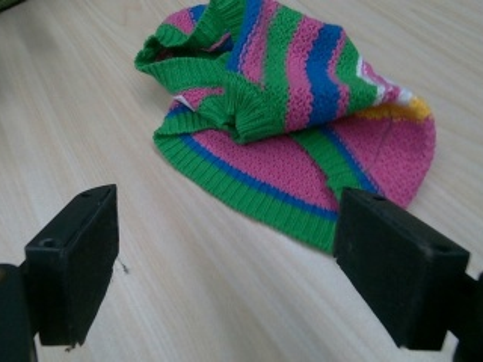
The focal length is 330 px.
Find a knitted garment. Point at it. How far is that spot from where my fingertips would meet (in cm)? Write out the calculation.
Where the fingertips would meet: at (220, 200), depth ≈ 11.2 cm
Knitted garment: at (292, 127), depth ≈ 18.9 cm
Ahead = object depth − fingertip depth = 18.9 − 11.2 = 7.7 cm
Right of the fingertips ≈ 4.8 cm
Down from the fingertips ≈ -3.7 cm
Total distance = √(ahead² + right² + down²) = √(7.7² + 4.8² + (-3.7)²) = 9.8 cm
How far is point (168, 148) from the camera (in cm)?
22.1
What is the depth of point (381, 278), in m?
0.078
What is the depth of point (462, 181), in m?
0.186
